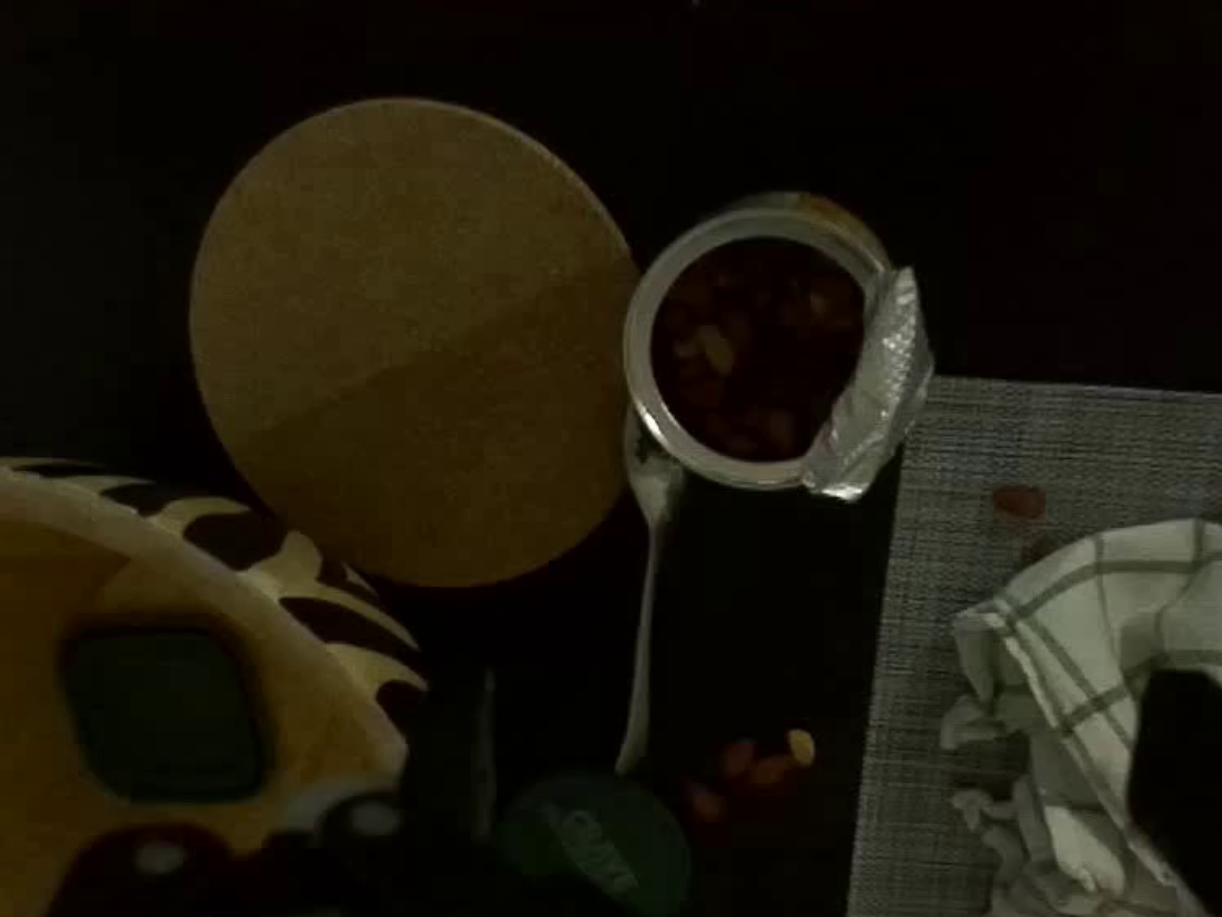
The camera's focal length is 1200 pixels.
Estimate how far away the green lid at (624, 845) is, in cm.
51.1
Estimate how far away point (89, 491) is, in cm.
33.3
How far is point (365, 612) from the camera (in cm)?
37.7
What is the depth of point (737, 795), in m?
0.494
